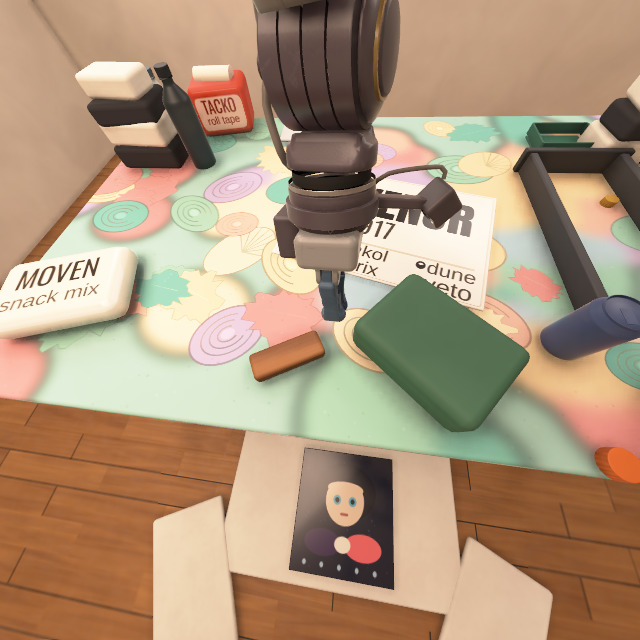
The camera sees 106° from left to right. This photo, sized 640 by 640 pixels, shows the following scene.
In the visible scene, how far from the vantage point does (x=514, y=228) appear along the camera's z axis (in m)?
0.555

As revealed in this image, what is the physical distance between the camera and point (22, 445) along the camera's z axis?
3.618ft

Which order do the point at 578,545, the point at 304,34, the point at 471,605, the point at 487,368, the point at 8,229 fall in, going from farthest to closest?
the point at 8,229 > the point at 578,545 > the point at 471,605 > the point at 487,368 > the point at 304,34

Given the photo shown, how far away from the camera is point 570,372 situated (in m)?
0.404

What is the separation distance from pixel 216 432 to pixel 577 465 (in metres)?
1.149

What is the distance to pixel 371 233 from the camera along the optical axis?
567mm

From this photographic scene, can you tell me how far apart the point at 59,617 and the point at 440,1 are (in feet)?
10.987

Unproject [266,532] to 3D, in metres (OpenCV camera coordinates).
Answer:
(-0.199, 0.790, 0.896)

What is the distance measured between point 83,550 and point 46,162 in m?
2.412

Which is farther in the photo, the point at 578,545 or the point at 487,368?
the point at 578,545

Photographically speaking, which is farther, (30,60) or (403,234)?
(30,60)

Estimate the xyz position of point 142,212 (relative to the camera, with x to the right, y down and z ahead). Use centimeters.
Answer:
(-48.4, -29.3, 65.8)

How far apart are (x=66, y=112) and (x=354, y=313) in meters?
2.860

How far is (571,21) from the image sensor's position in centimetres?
141.0

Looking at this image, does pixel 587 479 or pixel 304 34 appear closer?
pixel 304 34

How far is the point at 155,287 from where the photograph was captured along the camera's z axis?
21.14 inches

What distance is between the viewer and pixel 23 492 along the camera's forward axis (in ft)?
3.336

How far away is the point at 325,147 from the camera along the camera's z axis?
0.492ft

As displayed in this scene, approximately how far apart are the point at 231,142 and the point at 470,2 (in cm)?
180.6

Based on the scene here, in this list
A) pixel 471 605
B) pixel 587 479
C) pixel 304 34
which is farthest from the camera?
pixel 587 479

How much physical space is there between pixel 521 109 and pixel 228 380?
8.873 feet

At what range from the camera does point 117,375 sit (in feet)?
1.468

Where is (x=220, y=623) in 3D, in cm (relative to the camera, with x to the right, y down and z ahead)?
(-32.6, 99.6, 79.1)
